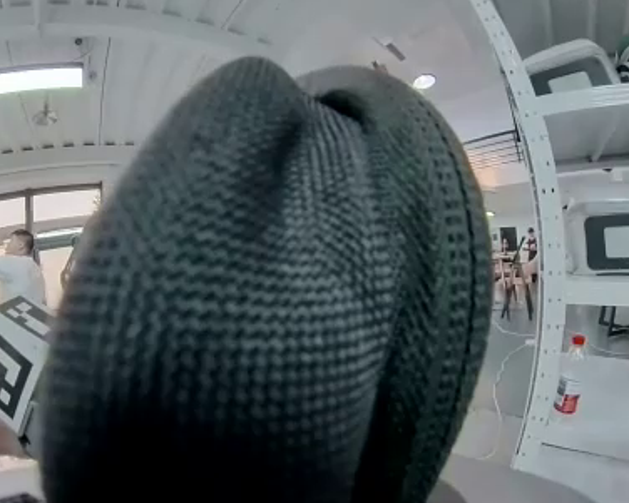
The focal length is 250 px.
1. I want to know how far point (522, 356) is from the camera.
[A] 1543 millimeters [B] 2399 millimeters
A
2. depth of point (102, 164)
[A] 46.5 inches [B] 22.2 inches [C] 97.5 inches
C
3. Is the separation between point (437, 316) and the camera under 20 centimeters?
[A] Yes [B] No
A
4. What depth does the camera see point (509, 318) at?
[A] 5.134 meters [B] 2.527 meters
B
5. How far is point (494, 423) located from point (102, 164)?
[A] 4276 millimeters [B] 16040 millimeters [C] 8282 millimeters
A
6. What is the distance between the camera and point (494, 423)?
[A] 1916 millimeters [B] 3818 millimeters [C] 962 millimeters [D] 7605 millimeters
C
